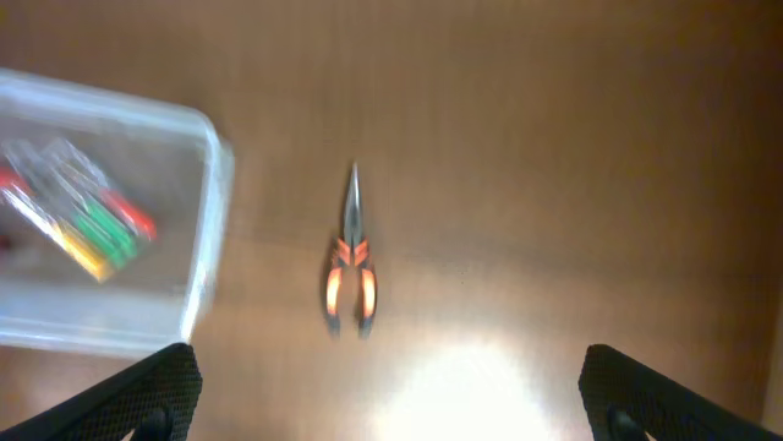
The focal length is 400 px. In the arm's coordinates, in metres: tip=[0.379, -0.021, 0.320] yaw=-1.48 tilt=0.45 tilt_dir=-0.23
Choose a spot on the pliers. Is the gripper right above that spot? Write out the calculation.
Pliers: at (351, 250)
Where the gripper would land: (343, 251)
Gap right in the image ≈ 0.009 m
Gap up in the image ≈ 0.001 m
Image right, in the arm's axes = (cos(yaw), sin(yaw)) = (cos(-1.48), sin(-1.48)) = (0.091, -0.996)
Image up, in the arm's axes = (-sin(yaw), cos(yaw)) = (0.996, 0.091)
Move = gap right × image right + gap up × image up = 0.009 × (0.091, -0.996) + 0.001 × (0.996, 0.091) = (0.002, -0.009) m
Goal = tip + move = (0.379, -0.021) + (0.002, -0.009) = (0.381, -0.030) m
Distance to move = √(0.002² + (-0.009)²) = 0.009 m
Lined up (within 0.02 m)? 0.009 < 0.02, so yes
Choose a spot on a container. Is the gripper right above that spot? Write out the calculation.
Container: at (151, 140)
Where the gripper would land: (343, 251)
Gap right in the image ≈ -0.188 m
Gap up in the image ≈ 0.108 m
Image right, in the arm's axes = (cos(yaw), sin(yaw)) = (cos(-1.48), sin(-1.48)) = (0.091, -0.996)
Image up, in the arm's axes = (-sin(yaw), cos(yaw)) = (0.996, 0.091)
Move = gap right × image right + gap up × image up = -0.188 × (0.091, -0.996) + 0.108 × (0.996, 0.091) = (0.090, 0.197) m
Goal = tip + move = (0.379, -0.021) + (0.090, 0.197) = (0.469, 0.176) m
Distance to move = √(0.090² + 0.197²) = 0.217 m
Lined up (within 0.02 m)? 0.217 ≥ 0.02, so no
